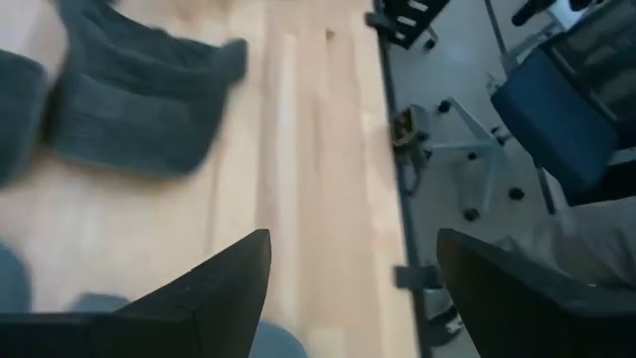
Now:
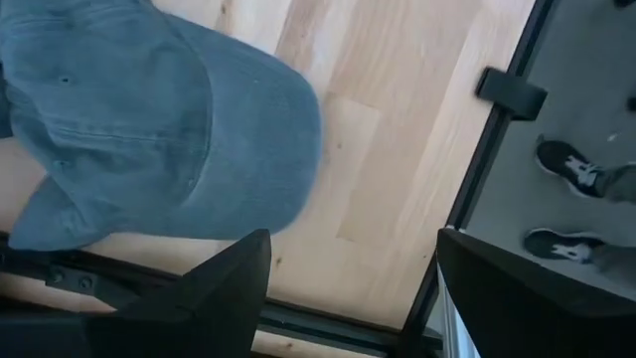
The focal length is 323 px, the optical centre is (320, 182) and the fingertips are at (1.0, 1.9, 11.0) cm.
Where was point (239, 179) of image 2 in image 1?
out of view
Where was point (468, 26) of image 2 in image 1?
[372, 248]
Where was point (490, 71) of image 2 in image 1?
[398, 268]
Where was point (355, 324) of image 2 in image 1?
out of view
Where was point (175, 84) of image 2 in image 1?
out of view
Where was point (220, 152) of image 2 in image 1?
out of view
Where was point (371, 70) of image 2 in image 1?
[322, 301]
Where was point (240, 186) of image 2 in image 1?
out of view
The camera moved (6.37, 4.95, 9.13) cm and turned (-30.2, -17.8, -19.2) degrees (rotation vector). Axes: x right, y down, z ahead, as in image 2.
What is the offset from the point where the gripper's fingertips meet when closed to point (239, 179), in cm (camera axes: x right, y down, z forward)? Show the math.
Match in image 1: out of view, so can't triangulate
Estimated depth ~ 25.3 cm
Right of the camera = (x - centre x) * depth / focal length = (239 - 320) * 25.3 / 323 = -6.3 cm
Down from the camera = (y - centre y) * depth / focal length = (179 - 182) * 25.3 / 323 = -0.2 cm
From the fingertips = (right, down, depth) - fingertips = (-6.3, -0.2, 25.3) - (1.0, 1.9, 11.0) = (-7.3, -2.1, 14.3) cm
Between the fingers? no
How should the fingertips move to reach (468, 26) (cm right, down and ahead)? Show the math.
Match in image 1: (372, 248)
Lens distortion: small
Without the rotation = (372, 248) rotated by (30.2, 17.8, 19.2) degrees = (489, 107)
Parallax in y = 107 - 26 = 81 px
Pixels from centre = 107 - 182 = -75 px
Depth = (focal length * move down - pixels from centre * move ahead) / parallax = (323 * 4.95 - (-75) * 9.13) / 81 = (1598.85 - (-684.75)) / 81 = 2283.6 / 81 = 28.2 cm
Right of the camera ~ 13.0 cm
Down from the camera ~ -13.7 cm
From the fingertips = (right, down, depth) - fingertips = (13.0, -13.7, 28.2) - (1.0, 1.9, 11.0) = (12.0, -15.6, 17.2) cm
Between the fingers? no
